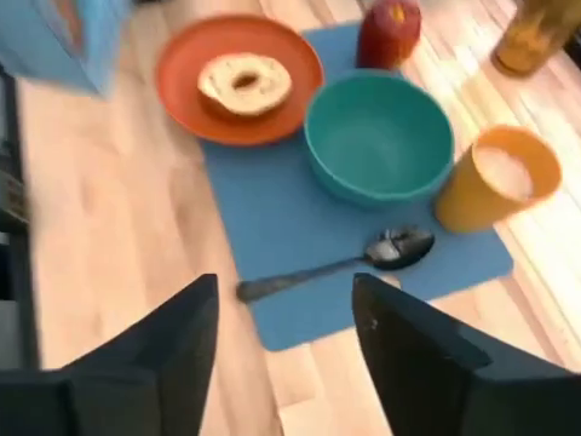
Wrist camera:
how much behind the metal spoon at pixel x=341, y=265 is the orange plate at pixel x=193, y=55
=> Approx. 7.0 cm.
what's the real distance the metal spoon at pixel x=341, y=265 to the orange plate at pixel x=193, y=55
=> Approx. 30.8 cm.
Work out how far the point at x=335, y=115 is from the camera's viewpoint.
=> Approx. 44.0 cm.
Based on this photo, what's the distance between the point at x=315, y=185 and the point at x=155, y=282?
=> Approx. 19.8 cm.
